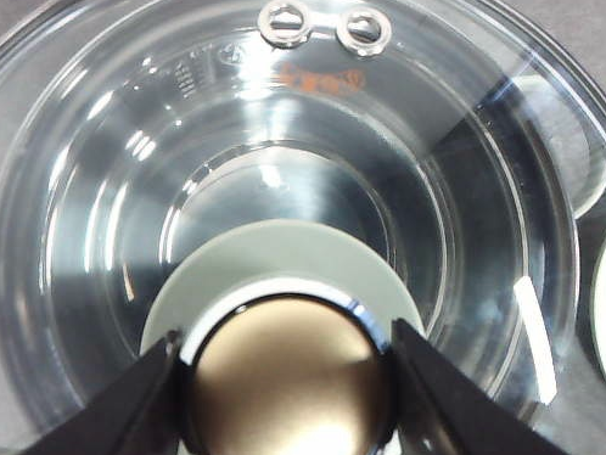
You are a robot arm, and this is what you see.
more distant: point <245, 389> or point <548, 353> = Point <548, 353>.
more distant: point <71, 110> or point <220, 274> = Point <71, 110>.
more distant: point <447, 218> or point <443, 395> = Point <447, 218>.
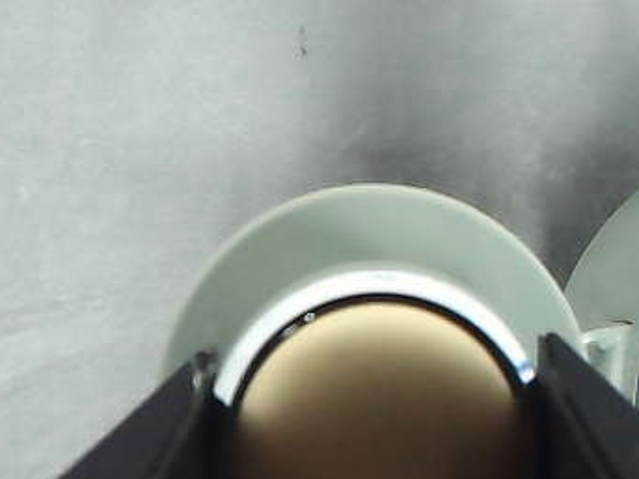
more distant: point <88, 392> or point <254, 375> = Point <88, 392>.
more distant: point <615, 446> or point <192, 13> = Point <192, 13>.
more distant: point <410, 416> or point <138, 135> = Point <138, 135>.
